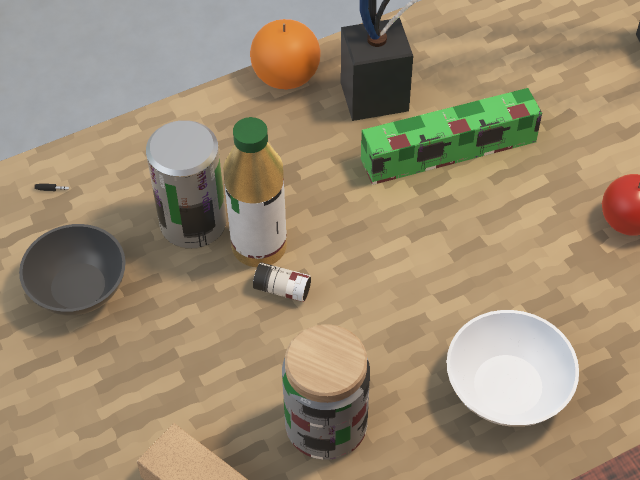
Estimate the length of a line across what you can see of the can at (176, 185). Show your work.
True span ≈ 6.4 cm
Endpoints: (153, 190), (221, 178)
Span in the image = sqrt((221 - 153)^2 + (190 - 178)^2) = 69 px
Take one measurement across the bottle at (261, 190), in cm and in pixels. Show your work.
True span ≈ 5.1 cm
Endpoints: (226, 194), (283, 189)
Span in the image = sqrt((283 - 226)^2 + (194 - 189)^2) = 57 px
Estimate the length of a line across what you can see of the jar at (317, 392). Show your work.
True span ≈ 7.0 cm
Endpoints: (283, 392), (368, 392)
Span in the image = 368 - 283 = 85 px
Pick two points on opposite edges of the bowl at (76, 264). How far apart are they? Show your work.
True span ≈ 9.4 cm
Endpoints: (37, 304), (109, 233)
Span in the image = sqrt((109 - 37)^2 + (304 - 233)^2) = 101 px
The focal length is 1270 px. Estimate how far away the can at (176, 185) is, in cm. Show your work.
Depth = focal length * true span / span in the image = 1270 * 6.4 / 69 = 117.8 cm
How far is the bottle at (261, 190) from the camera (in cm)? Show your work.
Depth = focal length * true span / span in the image = 1270 * 5.1 / 57 = 113.6 cm
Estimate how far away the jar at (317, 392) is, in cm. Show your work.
Depth = focal length * true span / span in the image = 1270 * 7.0 / 85 = 104.6 cm
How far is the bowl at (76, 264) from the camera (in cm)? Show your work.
Depth = focal length * true span / span in the image = 1270 * 9.4 / 101 = 118.2 cm
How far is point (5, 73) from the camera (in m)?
2.270
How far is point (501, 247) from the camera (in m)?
1.234
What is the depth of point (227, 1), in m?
2.371
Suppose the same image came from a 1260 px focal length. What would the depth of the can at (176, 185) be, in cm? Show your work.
Depth = focal length * true span / span in the image = 1260 * 6.4 / 69 = 116.9 cm
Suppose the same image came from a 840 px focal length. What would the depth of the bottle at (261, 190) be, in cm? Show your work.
Depth = focal length * true span / span in the image = 840 * 5.1 / 57 = 75.2 cm
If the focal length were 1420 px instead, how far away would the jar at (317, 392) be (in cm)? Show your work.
Depth = focal length * true span / span in the image = 1420 * 7.0 / 85 = 116.9 cm
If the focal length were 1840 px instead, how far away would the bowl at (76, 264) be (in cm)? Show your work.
Depth = focal length * true span / span in the image = 1840 * 9.4 / 101 = 171.2 cm
